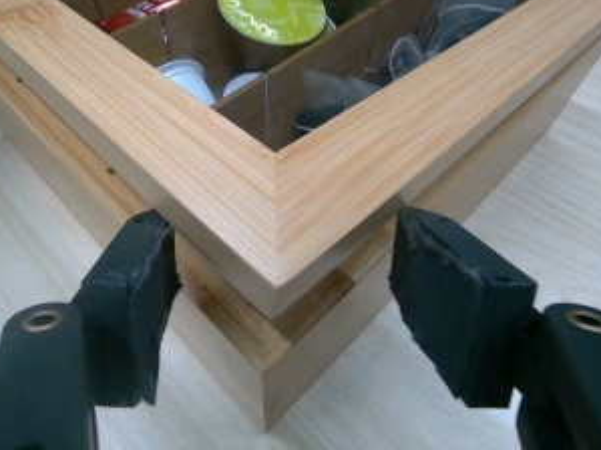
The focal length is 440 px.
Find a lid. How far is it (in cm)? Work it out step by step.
Pixel: (272, 9)
Endpoints: (220, 8), (322, 8)
Span in pixels = 322 − 220 = 102 px
Physical span ≈ 5.1 cm
Distance = focal length × physical span / span in pixels = 440 × 5.1 / 102 = 22.0 cm
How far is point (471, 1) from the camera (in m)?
0.20
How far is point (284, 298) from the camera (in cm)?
7.7
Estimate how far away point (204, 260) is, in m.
0.10
